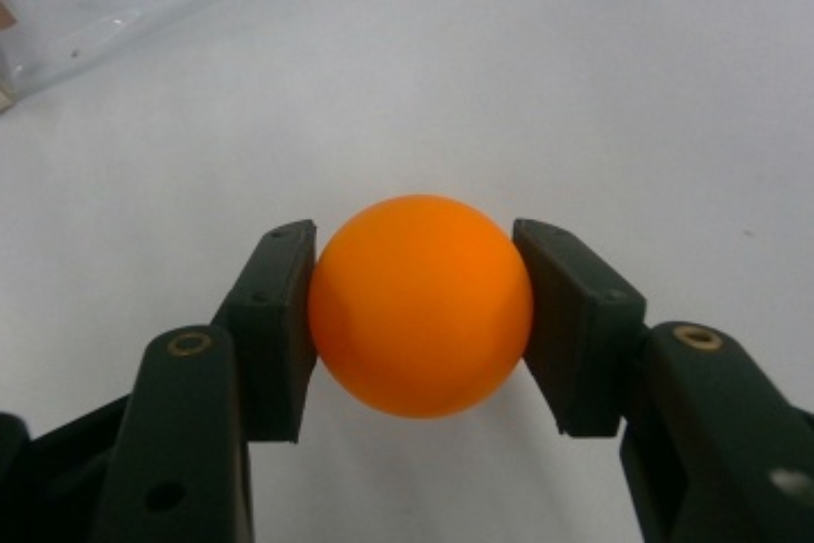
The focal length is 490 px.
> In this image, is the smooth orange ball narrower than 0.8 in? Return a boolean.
False
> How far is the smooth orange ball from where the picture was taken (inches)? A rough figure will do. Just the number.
3
